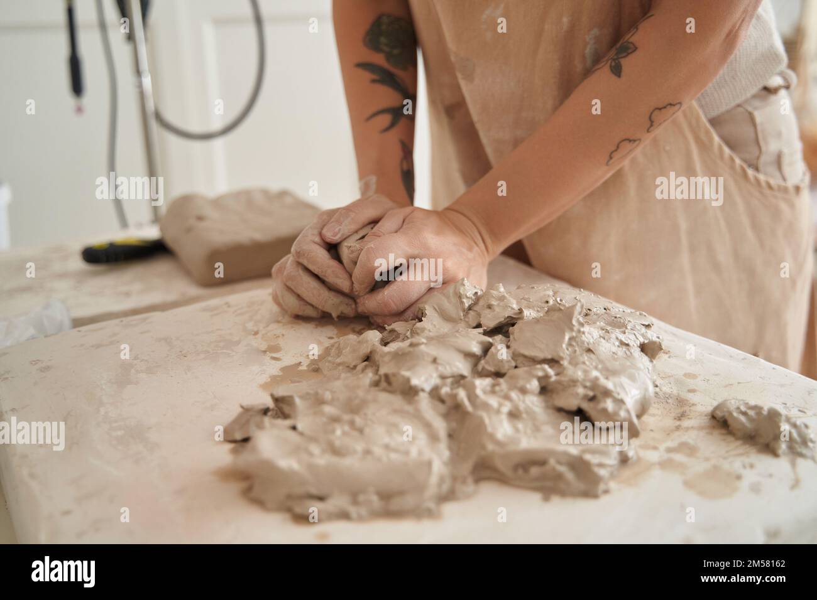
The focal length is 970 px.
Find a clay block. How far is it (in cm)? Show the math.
Location: (234, 232)
Edges: (166, 243), (318, 211)
Size in pixels = √((318 − 166)² + (243 − 211)²) = 155 px
Real size ≈ 18.3 cm
Distance from the camera = focal length × real size / size in pixels = 970 × 18.3 / 155 = 114.5 cm
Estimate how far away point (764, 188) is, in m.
0.961
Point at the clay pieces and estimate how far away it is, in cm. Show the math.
Location: (457, 407)
Edges: (234, 459), (656, 355)
Size in pixels = √((656 − 234)² + (459 − 355)²) = 435 px
Real size ≈ 29.8 cm
Distance from the camera = focal length × real size / size in pixels = 970 × 29.8 / 435 = 66.5 cm
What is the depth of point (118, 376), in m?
0.762
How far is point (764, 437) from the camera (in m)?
0.657
